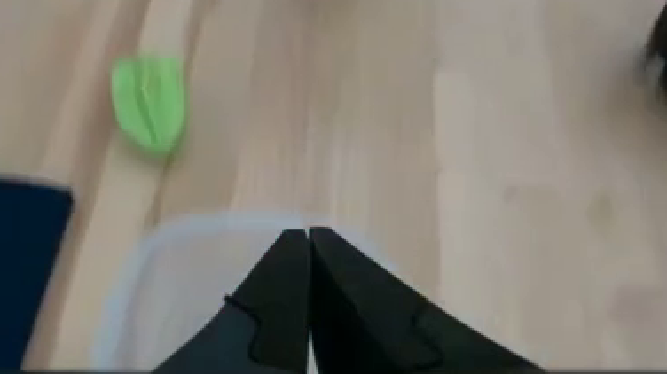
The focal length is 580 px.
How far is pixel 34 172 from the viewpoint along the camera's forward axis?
14.88 inches

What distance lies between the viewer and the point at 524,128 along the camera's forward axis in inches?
17.50

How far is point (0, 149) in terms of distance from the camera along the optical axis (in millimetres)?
382

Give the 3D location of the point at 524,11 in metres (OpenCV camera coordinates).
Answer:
(0.157, -0.148, 0.499)

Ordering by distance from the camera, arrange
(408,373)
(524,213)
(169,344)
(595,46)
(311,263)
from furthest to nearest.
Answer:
(595,46)
(524,213)
(169,344)
(311,263)
(408,373)

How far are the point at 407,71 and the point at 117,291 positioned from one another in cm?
27.0

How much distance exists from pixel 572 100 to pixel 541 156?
0.061 meters

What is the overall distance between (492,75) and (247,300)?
42.6cm

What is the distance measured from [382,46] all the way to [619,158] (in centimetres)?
19.0

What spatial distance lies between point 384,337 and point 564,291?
1.165ft

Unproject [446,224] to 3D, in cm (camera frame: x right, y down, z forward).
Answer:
(7.3, 2.4, 40.1)

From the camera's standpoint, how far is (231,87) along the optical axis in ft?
1.414

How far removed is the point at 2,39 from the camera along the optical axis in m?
0.425

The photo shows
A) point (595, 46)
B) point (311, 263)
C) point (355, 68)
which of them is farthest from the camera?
point (595, 46)

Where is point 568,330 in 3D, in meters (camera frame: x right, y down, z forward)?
(0.141, 0.087, 0.379)

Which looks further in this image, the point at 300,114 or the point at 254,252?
the point at 300,114

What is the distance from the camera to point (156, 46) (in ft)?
1.444

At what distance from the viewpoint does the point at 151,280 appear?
0.356 meters

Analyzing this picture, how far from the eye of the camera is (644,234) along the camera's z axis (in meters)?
0.416

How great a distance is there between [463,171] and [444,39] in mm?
120

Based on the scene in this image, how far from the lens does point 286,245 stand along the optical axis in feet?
0.312

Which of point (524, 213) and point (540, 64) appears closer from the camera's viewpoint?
point (524, 213)

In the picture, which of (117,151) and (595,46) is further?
(595,46)
